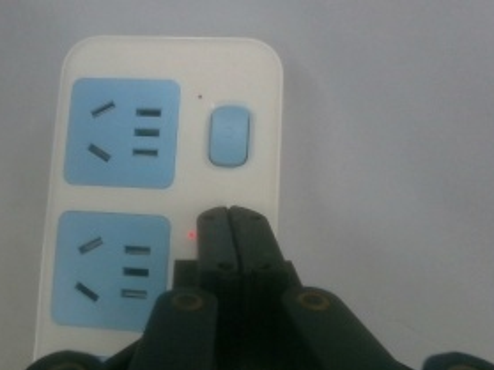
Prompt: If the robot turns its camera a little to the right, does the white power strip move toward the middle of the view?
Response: no

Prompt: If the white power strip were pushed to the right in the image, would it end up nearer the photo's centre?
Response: yes

